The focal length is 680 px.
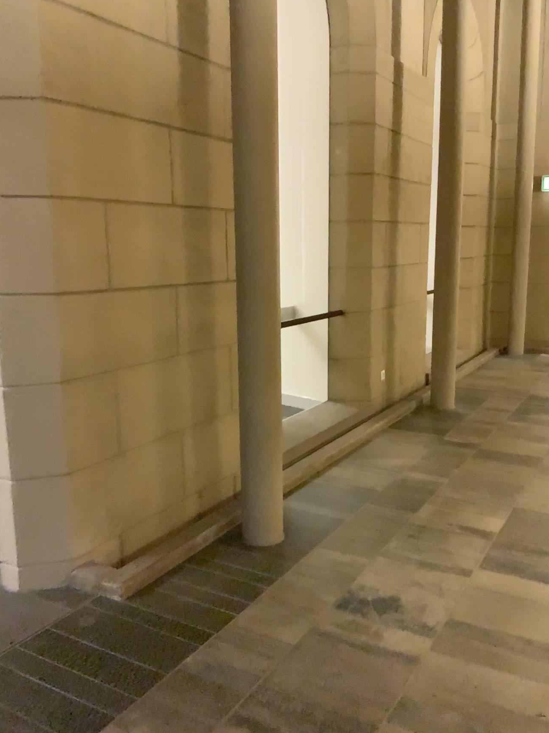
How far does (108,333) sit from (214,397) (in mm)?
856

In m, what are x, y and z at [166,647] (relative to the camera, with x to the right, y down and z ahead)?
(-0.41, 1.06, 2.59)

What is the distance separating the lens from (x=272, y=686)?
2.36 metres

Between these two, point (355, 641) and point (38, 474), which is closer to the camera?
point (355, 641)

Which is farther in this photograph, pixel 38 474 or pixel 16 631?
pixel 38 474

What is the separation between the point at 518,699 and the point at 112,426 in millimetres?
2046

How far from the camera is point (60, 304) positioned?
9.66ft

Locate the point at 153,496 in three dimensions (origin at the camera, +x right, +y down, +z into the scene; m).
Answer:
(-0.63, 0.68, 3.58)

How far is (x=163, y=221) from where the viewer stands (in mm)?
3464

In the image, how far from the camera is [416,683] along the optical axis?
93.7 inches

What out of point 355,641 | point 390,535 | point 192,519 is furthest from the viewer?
point 192,519

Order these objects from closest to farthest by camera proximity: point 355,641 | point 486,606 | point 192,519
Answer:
point 355,641
point 486,606
point 192,519

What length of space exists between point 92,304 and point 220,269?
0.88 m

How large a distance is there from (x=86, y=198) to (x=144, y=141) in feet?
1.61

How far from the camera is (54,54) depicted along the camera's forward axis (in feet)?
9.17

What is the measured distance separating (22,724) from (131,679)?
0.37 m

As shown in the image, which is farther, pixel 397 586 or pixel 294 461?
pixel 294 461

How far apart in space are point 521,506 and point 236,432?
5.63 feet

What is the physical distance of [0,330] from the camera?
113 inches

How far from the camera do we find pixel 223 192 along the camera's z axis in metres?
3.68

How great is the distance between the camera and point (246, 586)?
305 cm

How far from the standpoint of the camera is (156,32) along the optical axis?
329 cm

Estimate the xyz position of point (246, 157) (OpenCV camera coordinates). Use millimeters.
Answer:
(-129, -962, 3142)
